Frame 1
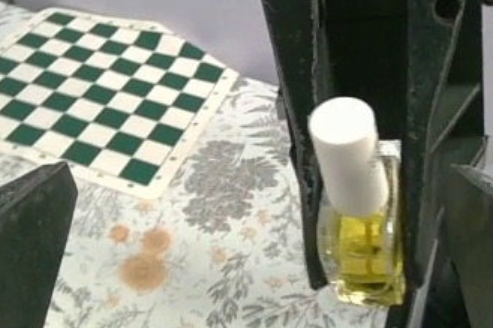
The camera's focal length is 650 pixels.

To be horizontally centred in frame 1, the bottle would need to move left.
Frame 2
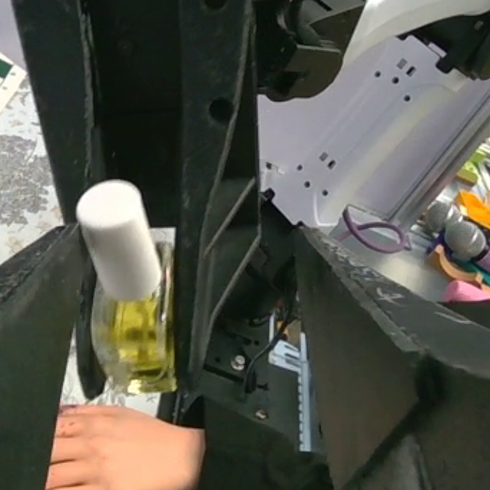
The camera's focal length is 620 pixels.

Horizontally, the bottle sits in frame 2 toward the left.
